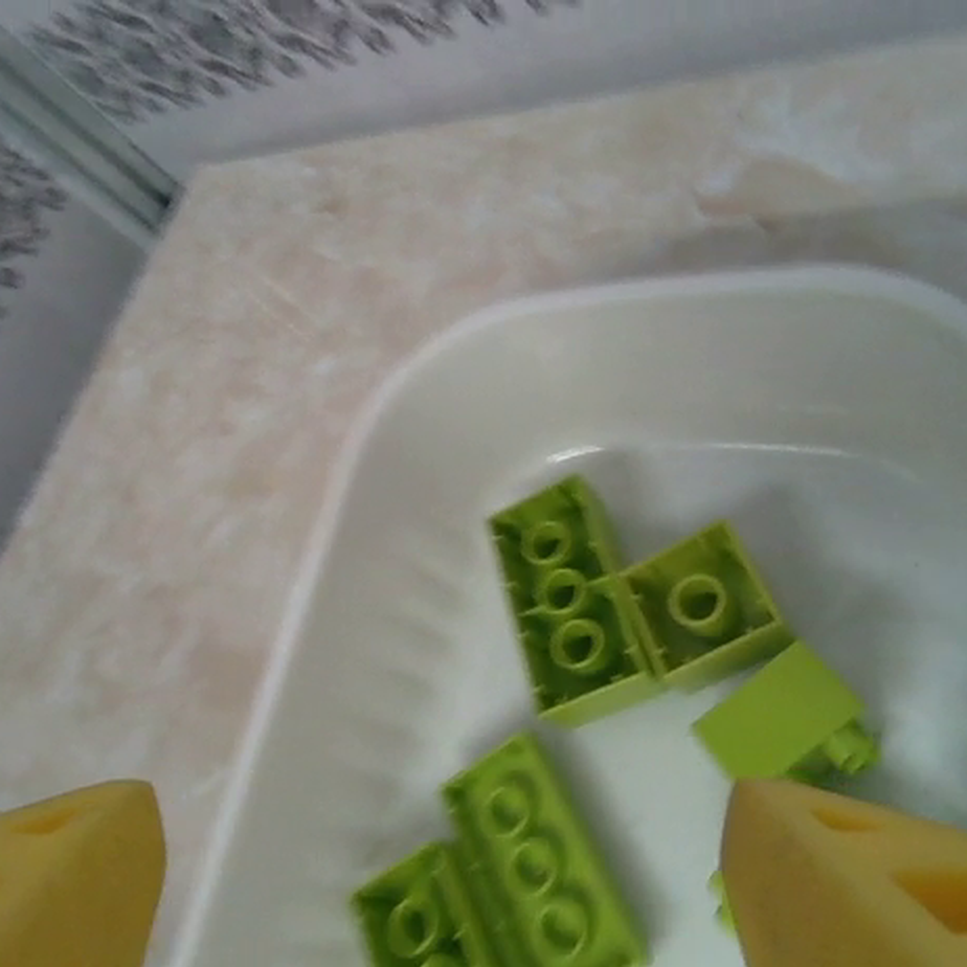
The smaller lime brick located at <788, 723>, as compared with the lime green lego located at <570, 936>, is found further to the right in the image.
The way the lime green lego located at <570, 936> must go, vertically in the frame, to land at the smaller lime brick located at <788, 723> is up.
